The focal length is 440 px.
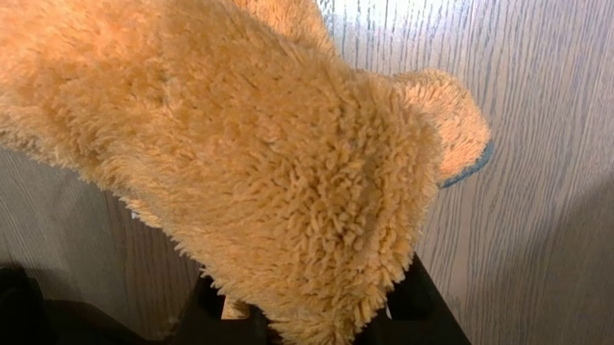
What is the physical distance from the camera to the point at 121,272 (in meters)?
0.510

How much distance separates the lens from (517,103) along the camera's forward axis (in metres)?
0.453

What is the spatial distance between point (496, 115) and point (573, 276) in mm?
239

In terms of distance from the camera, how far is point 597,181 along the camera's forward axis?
497 millimetres

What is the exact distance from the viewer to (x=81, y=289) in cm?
51.6

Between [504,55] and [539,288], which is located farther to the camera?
[539,288]

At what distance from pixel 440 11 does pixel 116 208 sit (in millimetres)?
386

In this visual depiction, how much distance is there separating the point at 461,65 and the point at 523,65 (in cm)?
5.8

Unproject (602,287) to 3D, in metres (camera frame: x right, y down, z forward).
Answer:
(0.355, 0.141, 0.555)

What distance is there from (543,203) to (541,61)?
0.506 feet

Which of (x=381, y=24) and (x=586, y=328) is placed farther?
(x=586, y=328)

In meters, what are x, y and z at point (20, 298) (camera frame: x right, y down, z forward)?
(-0.330, 0.145, 0.470)

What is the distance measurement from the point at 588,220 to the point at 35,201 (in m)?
0.622

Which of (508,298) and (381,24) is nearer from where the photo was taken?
(381,24)

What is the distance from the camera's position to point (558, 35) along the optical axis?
43.3cm

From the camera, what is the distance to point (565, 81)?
450mm

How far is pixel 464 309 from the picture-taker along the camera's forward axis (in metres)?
0.546

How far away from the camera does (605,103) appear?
18.24 inches

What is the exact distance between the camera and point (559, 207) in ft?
1.653

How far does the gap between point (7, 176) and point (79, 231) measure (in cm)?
9.7

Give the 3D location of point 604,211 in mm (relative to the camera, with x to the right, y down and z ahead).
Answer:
(326, 45, 513)
